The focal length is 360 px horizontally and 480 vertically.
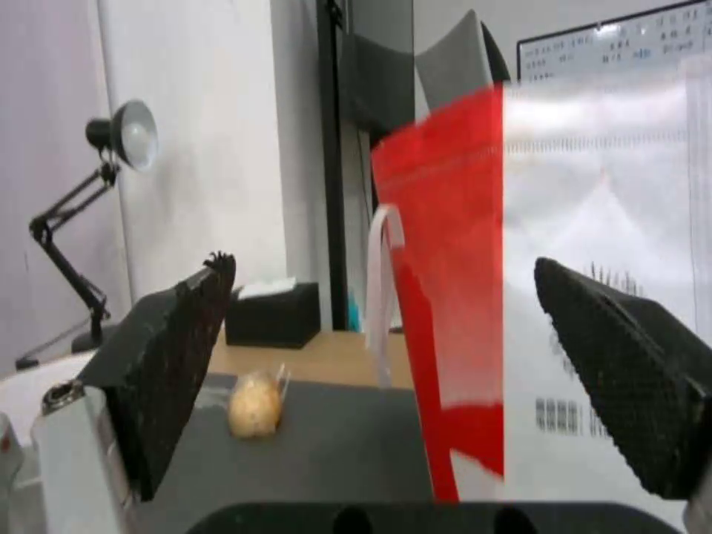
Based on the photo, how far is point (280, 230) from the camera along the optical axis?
943 millimetres

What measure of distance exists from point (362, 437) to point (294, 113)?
708 mm

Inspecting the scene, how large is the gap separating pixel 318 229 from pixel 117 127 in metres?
0.54

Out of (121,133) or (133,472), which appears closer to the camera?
(133,472)

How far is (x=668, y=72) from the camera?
0.583 feet

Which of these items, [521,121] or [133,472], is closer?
[133,472]

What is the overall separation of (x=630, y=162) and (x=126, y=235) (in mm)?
1225

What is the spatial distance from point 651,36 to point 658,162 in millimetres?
3067

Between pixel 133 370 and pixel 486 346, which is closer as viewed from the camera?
pixel 133 370

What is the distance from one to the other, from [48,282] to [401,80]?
1.33 meters

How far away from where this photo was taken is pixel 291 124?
97.5cm

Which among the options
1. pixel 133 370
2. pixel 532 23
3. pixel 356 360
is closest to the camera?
pixel 133 370

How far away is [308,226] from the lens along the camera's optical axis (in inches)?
42.05

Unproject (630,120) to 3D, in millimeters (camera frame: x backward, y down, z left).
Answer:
(-183, -55, -138)

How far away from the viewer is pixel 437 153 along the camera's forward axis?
22.9 cm

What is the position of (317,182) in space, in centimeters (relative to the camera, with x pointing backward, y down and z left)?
(-110.9, -19.0, 12.3)

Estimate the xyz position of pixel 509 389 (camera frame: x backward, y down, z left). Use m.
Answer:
(-0.202, 0.052, -0.085)

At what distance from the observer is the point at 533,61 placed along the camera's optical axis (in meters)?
2.60

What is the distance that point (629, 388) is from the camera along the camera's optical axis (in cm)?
8.2

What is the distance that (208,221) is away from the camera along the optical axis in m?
1.00

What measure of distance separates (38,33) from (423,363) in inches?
54.99

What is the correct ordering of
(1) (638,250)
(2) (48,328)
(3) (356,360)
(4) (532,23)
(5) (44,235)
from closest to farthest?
(1) (638,250)
(3) (356,360)
(5) (44,235)
(2) (48,328)
(4) (532,23)

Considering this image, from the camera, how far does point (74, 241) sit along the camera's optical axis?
1090 millimetres
